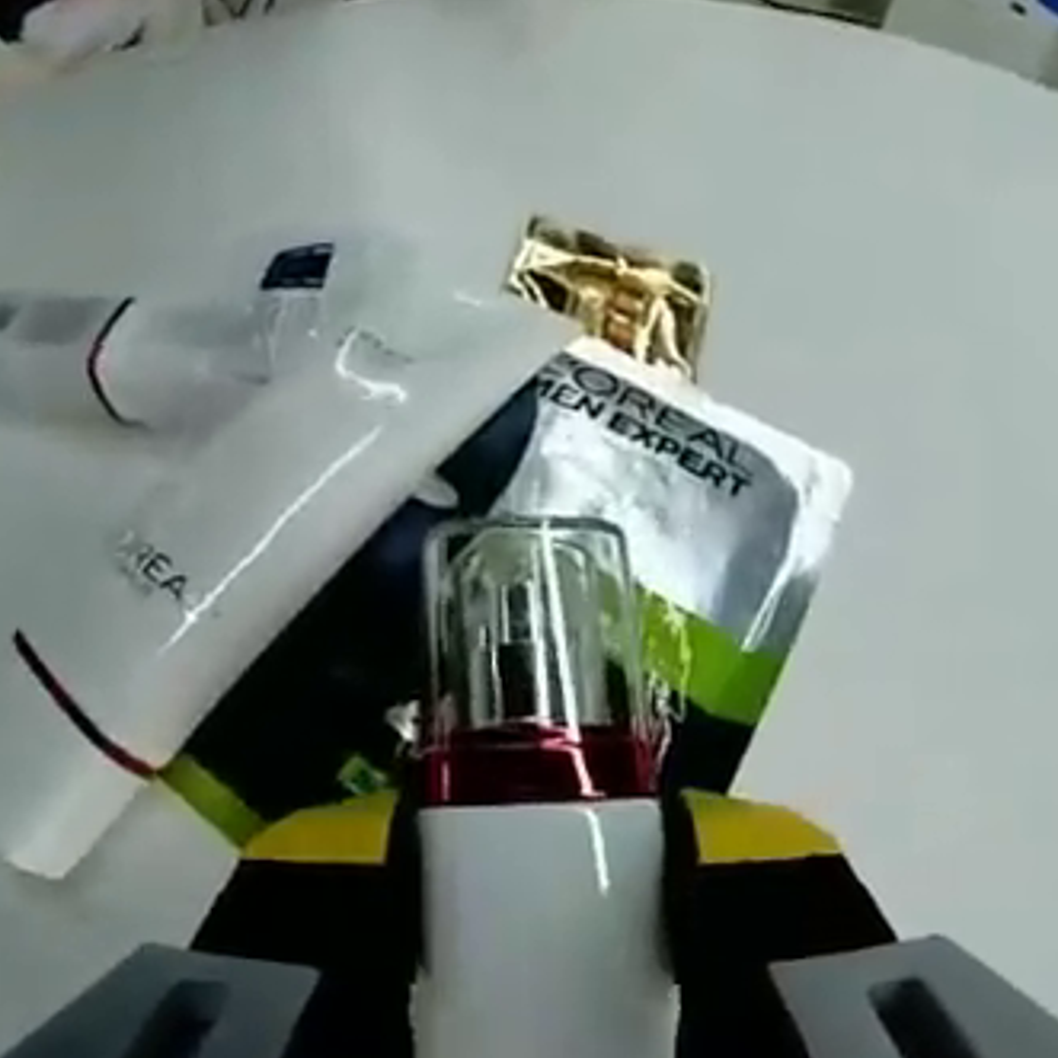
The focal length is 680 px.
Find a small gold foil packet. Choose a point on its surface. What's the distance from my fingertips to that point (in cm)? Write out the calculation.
Where the fingertips would meet: at (599, 777), depth ≈ 12.8 cm
Small gold foil packet: at (634, 298), depth ≈ 20.5 cm
Forward = object depth - fingertip depth = 20.5 - 12.8 = 7.7 cm
Right of the fingertips ≈ 1.7 cm
Down from the fingertips ≈ -11.9 cm
Straight-line distance = √(forward² + right² + down²) = √(7.7² + 1.7² + (-11.9)²) = 14.3 cm
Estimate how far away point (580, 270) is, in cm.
20.9
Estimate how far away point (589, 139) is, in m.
0.265
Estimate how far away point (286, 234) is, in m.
0.215
